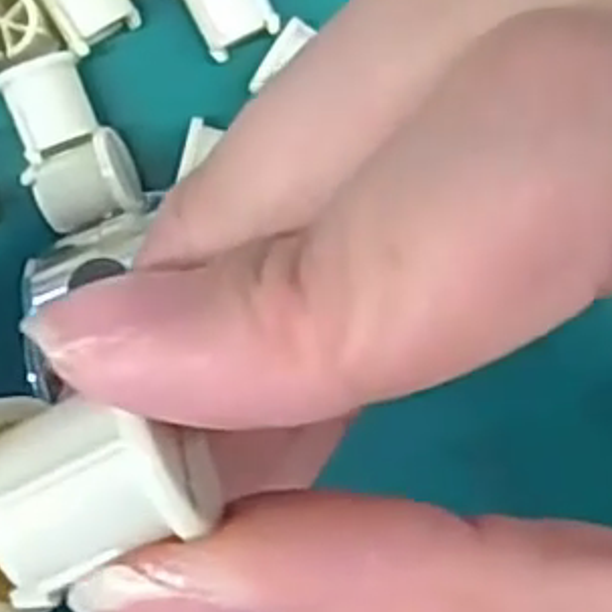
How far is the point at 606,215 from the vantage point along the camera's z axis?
8.0 cm

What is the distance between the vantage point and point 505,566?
0.098 m

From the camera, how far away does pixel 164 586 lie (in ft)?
0.307

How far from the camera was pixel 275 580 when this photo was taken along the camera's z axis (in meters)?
0.093

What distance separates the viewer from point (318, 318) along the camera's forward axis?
0.086 metres

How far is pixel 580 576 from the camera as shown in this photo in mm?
99

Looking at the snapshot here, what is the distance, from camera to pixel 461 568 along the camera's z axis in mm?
96

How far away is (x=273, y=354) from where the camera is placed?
0.286 ft

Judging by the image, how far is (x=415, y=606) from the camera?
9.5 cm
